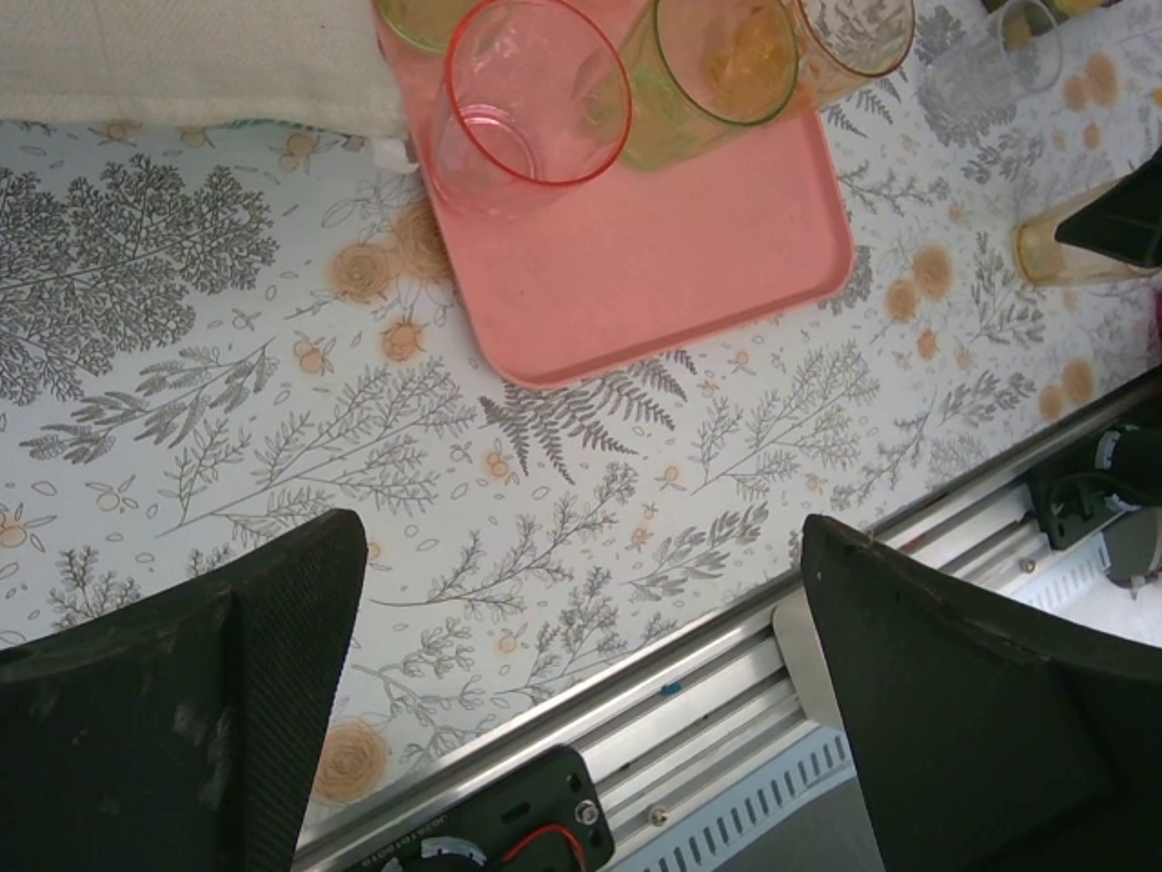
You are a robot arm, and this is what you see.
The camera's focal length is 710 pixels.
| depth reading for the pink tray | 41 cm. |
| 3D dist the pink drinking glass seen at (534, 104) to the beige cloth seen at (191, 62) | 19 cm. |
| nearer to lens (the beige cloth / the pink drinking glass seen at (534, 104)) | The beige cloth. |
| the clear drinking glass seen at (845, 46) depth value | 40 cm. |
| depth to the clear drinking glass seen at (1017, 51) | 56 cm. |
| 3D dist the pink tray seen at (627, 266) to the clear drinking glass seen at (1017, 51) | 41 cm. |
